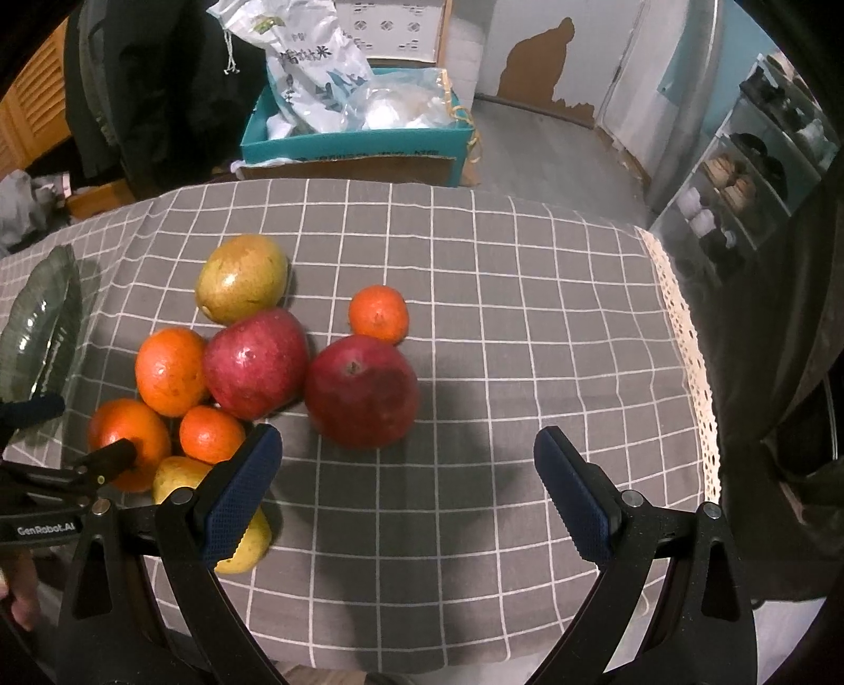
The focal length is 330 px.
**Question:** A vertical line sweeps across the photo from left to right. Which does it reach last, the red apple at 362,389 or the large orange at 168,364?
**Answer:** the red apple

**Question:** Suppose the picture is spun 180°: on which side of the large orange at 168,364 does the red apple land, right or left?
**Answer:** left

